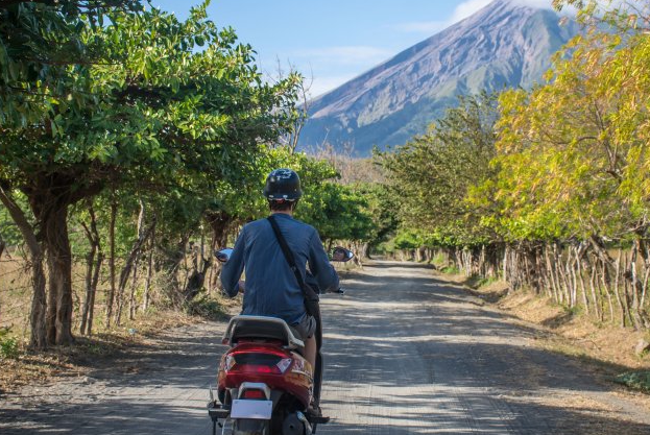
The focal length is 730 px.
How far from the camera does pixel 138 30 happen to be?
937cm

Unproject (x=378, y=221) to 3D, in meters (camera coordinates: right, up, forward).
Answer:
(5.13, -0.40, 69.66)

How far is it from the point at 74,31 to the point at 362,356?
25.2 feet

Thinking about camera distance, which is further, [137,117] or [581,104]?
[581,104]

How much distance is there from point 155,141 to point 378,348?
20.3ft

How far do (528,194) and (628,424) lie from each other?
31.2ft

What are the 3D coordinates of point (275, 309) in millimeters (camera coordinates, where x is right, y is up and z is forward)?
(-329, -618, 4903)

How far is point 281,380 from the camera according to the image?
463cm

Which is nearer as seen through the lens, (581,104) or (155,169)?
(155,169)

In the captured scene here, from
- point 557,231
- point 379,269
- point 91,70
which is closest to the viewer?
point 91,70

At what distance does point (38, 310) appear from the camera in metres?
10.4

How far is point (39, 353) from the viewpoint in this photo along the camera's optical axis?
398 inches

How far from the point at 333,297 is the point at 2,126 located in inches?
788

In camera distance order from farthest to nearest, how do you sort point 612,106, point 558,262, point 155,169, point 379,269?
1. point 379,269
2. point 558,262
3. point 612,106
4. point 155,169

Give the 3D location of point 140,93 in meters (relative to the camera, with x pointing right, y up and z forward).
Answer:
(-2.51, 1.69, 9.93)

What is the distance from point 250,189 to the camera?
1265cm

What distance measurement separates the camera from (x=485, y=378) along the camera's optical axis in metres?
9.71

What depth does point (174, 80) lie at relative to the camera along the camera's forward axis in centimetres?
903

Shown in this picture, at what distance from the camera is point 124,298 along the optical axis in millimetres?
16062

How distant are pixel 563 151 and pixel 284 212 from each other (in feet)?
28.6

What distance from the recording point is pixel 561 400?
324 inches

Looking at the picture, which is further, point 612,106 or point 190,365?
point 612,106

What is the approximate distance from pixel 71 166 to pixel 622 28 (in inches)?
291
